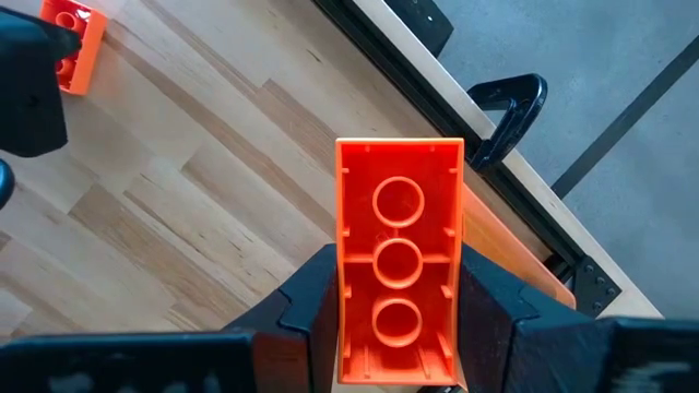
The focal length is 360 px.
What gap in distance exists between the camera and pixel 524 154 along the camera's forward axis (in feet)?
4.257

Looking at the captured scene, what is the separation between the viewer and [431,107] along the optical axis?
31.6cm

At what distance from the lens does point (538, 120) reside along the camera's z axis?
1.280 m

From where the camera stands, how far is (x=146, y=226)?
31.5 centimetres

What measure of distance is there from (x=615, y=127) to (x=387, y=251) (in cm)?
159.3

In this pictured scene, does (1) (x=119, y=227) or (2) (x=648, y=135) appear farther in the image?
(2) (x=648, y=135)

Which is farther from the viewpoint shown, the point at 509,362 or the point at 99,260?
the point at 99,260

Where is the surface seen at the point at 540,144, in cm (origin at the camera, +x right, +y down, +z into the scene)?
(67.1, -19.2, 129.7)

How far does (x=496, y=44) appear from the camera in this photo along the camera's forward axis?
3.963 feet

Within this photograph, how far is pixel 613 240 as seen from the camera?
141.8 centimetres

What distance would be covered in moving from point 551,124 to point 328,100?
4.042 ft

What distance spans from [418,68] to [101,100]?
26.8 cm

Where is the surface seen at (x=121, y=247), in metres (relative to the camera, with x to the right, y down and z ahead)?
(-0.211, 0.045, 0.315)

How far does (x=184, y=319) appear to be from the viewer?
0.337m

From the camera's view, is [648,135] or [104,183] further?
[648,135]

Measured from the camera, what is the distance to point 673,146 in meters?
1.377

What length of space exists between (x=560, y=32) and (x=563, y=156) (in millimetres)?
440

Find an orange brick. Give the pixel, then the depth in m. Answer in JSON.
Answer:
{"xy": [399, 274], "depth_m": 0.090}
